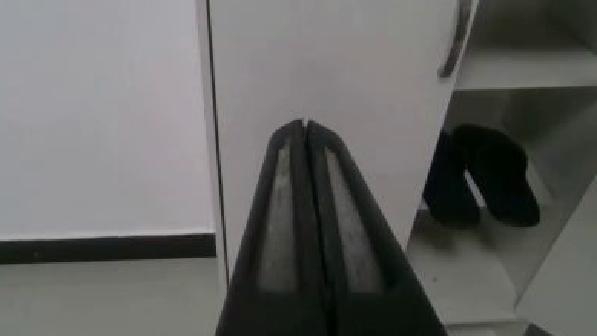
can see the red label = No
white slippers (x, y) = White slippers not visible
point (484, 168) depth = 778 millimetres
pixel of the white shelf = (534, 66)
